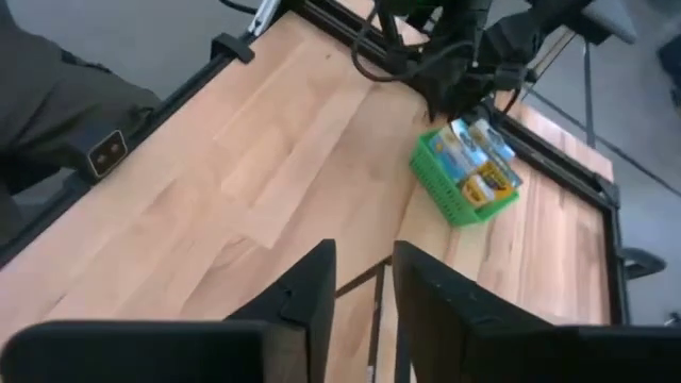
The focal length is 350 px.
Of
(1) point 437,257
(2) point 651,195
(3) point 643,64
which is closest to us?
(1) point 437,257

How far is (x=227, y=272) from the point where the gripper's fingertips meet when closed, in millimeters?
300

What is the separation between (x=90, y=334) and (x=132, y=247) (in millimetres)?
369

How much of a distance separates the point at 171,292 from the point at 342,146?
29.4cm

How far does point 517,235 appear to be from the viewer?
55.9 centimetres

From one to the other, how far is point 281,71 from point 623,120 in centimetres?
335.6

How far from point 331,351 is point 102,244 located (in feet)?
0.855

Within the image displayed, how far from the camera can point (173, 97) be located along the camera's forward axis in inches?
17.52

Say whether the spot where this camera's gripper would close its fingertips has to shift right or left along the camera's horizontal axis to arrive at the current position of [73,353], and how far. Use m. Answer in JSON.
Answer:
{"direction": "left", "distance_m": 0.036}

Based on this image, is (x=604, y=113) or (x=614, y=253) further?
(x=604, y=113)

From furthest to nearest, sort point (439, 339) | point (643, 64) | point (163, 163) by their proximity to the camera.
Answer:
point (643, 64) → point (163, 163) → point (439, 339)

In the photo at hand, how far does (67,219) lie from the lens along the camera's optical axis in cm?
33.9

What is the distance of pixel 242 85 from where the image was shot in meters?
0.496

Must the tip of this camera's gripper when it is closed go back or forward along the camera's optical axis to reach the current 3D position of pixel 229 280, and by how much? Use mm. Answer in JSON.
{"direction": "forward", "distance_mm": 259}

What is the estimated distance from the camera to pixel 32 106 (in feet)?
1.845

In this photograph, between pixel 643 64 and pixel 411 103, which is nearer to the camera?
pixel 411 103

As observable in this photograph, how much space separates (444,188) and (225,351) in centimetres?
49.2

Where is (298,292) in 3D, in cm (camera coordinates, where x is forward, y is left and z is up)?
(6.9, 0.8, -2.0)

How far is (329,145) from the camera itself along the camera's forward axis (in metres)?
0.503

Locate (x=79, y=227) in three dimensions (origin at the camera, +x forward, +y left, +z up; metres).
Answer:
(0.340, 0.258, -0.034)

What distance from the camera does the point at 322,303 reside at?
73 mm

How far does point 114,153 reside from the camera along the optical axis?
0.361 meters

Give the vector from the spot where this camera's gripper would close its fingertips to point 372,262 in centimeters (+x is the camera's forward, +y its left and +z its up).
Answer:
(33.2, -3.5, -7.0)

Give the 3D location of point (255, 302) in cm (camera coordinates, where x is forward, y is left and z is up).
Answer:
(6.5, 1.5, -2.1)

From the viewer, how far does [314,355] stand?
0.066 metres

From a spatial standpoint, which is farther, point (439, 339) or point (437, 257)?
point (437, 257)

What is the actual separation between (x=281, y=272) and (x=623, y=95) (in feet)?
12.557
